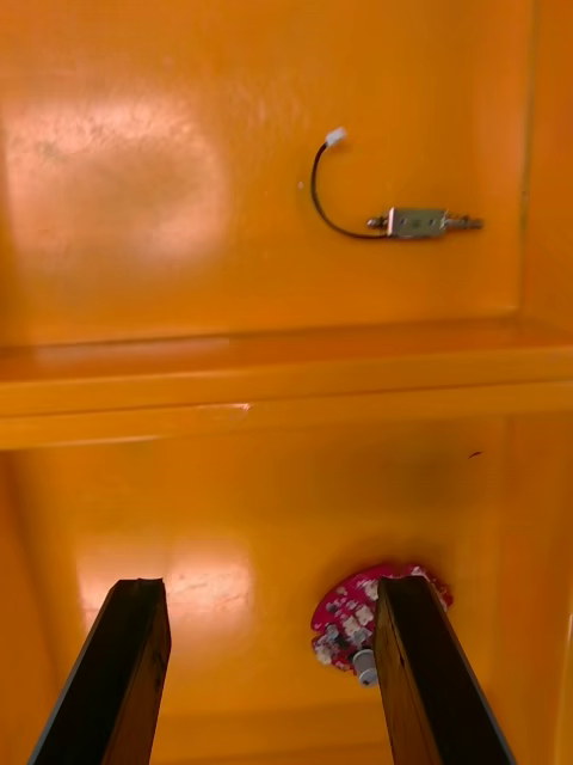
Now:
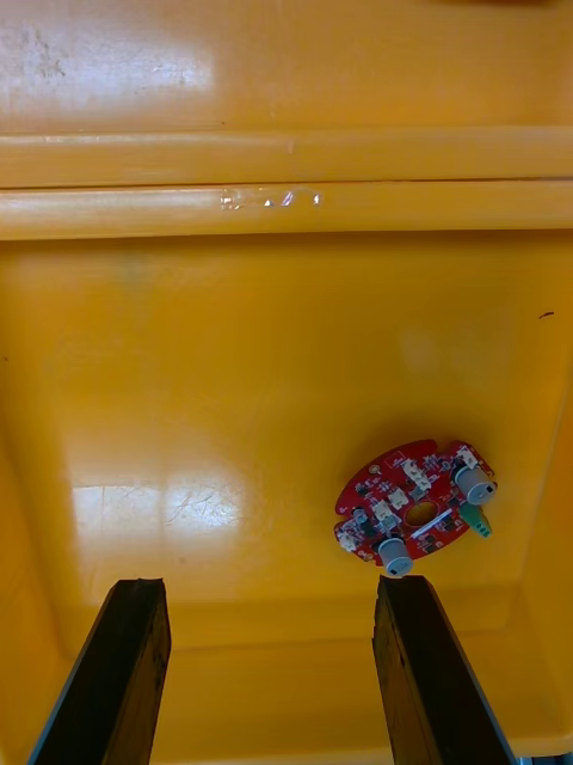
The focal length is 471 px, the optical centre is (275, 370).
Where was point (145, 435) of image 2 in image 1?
[147, 566]
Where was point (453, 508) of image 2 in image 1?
hidden
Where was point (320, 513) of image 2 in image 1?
[300, 628]
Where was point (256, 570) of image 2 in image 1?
[246, 682]
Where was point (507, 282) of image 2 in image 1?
[438, 432]
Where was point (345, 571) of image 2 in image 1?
[327, 681]
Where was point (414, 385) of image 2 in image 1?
[371, 516]
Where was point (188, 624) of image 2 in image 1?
[187, 735]
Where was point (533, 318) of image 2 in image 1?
[464, 458]
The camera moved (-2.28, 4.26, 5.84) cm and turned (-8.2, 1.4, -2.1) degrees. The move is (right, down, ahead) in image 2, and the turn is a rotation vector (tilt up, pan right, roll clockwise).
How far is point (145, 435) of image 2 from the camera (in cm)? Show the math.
Same point in image 1: (147, 566)
Lens distortion: small
Without the rotation = (147, 566) rotated by (8.2, -1.4, 2.1) degrees = (135, 487)
Disparity in y = 487 - 435 = 52 px
Pixels from centre = 487 - 370 = 117 px
Depth = (focal length × move down - pixels from centre × move ahead) / disparity = (471 × 4.26 - 117 × 5.84) / 52 = (2006.46 - 683.28) / 52 = 1323.18 / 52 = 25.4 cm
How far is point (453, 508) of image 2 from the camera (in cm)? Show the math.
Same point in image 1: hidden, so can't triangulate
Depth ≈ 19.8 cm
